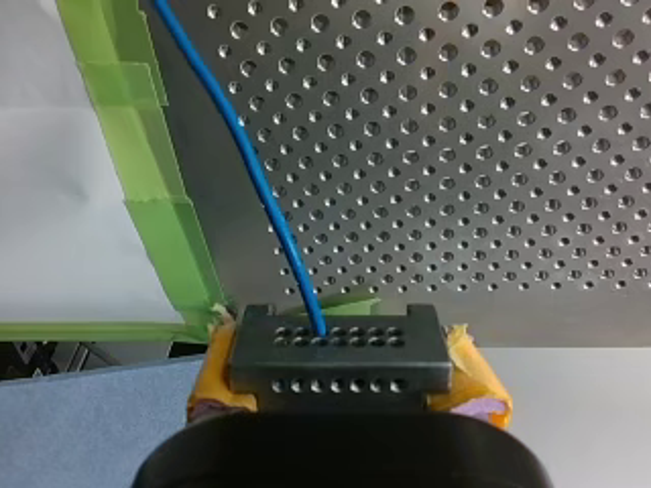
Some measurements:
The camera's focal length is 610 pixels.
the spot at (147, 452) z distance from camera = 544 mm.
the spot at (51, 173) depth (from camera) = 384 mm.
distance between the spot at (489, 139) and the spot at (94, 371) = 361 mm.
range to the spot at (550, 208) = 364 mm.
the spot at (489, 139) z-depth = 333 mm.
